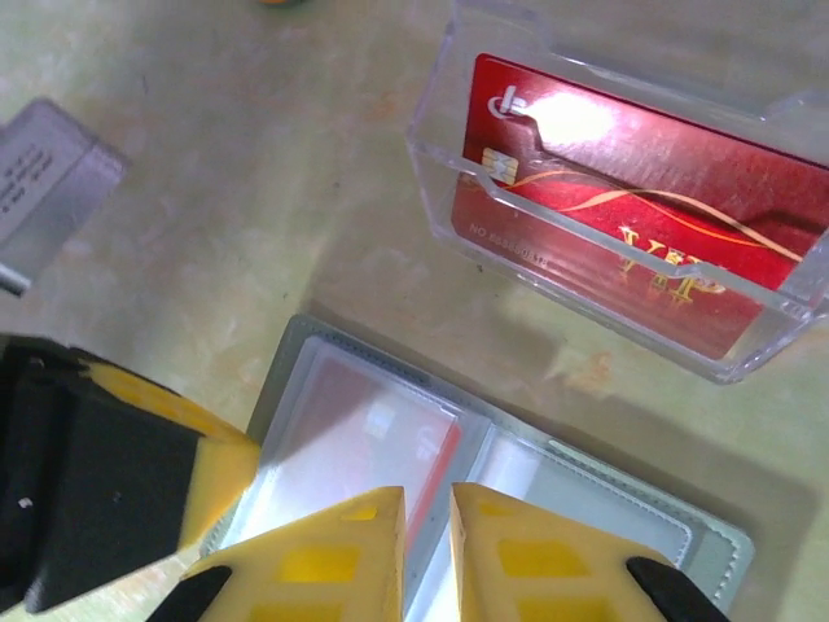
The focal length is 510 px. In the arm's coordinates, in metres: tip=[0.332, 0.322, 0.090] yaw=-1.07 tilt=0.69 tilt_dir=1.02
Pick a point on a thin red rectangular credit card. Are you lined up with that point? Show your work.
Thin red rectangular credit card: pixel (689, 193)
Going straight down, the gripper lands at: (509, 459)
Error right in the picture ≈ 0.053 m
Error up in the picture ≈ 0.065 m
Picture right, in the arm's axes = (cos(yaw), sin(yaw)) = (cos(-1.07), sin(-1.07)) = (0.480, -0.877)
Picture up, in the arm's axes = (-sin(yaw), cos(yaw)) = (0.877, 0.480)
Move = error right × picture right + error up × picture up = 0.053 × (0.480, -0.877) + 0.065 × (0.877, 0.480) = (0.082, -0.015) m
Target = tip + move = (0.332, 0.322) + (0.082, -0.015) = (0.414, 0.307) m
Length of the move = √(0.082² + (-0.015)²) = 0.083 m
Lined up (within 0.02 m)? 0.083 ≥ 0.02, so no
